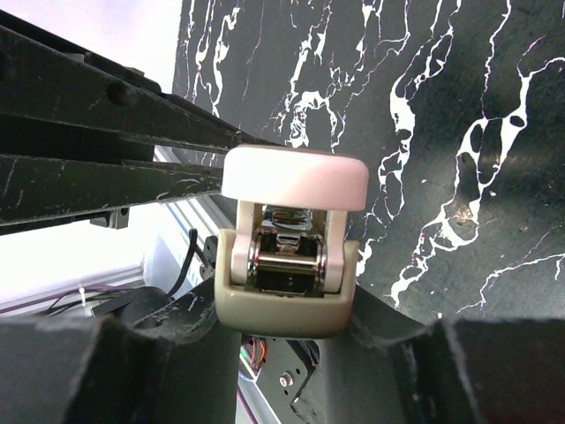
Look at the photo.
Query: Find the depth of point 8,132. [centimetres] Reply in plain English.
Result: From the viewpoint of this photo, point 8,132 is 10.7 cm away.
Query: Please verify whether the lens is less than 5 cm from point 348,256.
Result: No.
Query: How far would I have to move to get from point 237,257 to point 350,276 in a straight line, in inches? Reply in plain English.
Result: As the crow flies, point 237,257 to point 350,276 is 1.0 in.
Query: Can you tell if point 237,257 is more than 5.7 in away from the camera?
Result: No.
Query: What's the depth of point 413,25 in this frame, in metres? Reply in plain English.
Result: The range from the camera to point 413,25 is 0.199 m.
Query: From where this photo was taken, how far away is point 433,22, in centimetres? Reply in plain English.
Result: In camera coordinates, point 433,22 has a depth of 19.0 cm.
